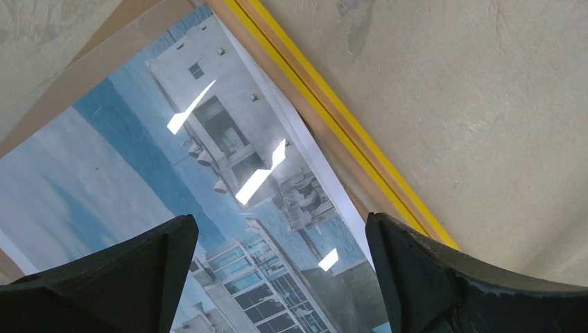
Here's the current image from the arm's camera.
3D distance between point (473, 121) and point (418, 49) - 6.7 cm
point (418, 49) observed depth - 20.7 cm
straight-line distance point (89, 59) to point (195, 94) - 8.5 cm
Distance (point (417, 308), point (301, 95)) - 16.2 cm
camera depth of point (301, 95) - 22.0 cm
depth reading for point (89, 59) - 22.2 cm
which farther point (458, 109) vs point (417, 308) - point (458, 109)
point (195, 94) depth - 22.2 cm
